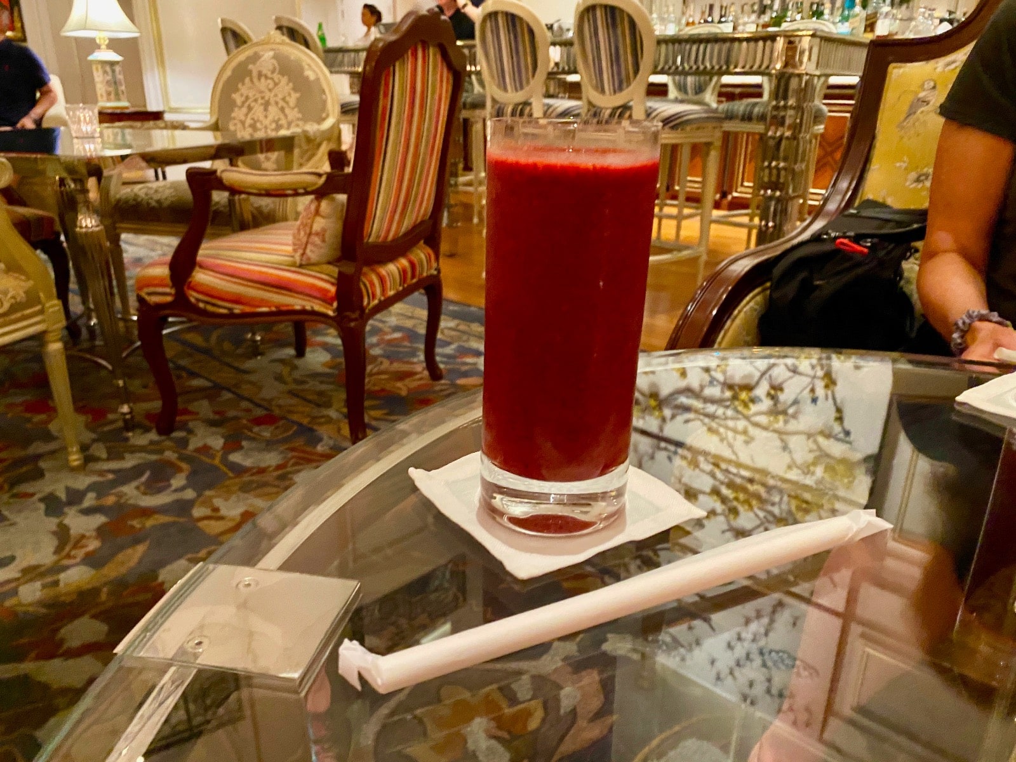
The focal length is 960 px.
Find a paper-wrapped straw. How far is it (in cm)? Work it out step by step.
Position in the image: (602, 604)
Edge pixels: (350, 681), (887, 522)
Size in the image = √((887 - 350)² + (681 - 522)²) = 560 px
Real size ≈ 19.9 cm
Distance from the camera = focal length × real size / size in the image = 960 × 19.9 / 560 = 34.1 cm
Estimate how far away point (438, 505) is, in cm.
39.8
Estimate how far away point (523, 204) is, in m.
0.344
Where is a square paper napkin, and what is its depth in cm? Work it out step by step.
Position in the image: (554, 550)
Edge pixels: (418, 487), (704, 515)
Size in the image = √((704 - 418)² + (515 - 487)²) = 287 px
Real size ≈ 11.6 cm
Distance from the camera = focal length × real size / size in the image = 960 × 11.6 / 287 = 38.8 cm
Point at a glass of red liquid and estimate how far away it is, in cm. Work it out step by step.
Position in the image: (563, 317)
Edge pixels: (551, 533), (575, 122)
Size in the image = √((575 - 551)² + (533 - 122)²) = 412 px
Real size ≈ 15.2 cm
Distance from the camera = focal length × real size / size in the image = 960 × 15.2 / 412 = 35.4 cm
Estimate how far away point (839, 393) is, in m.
0.534
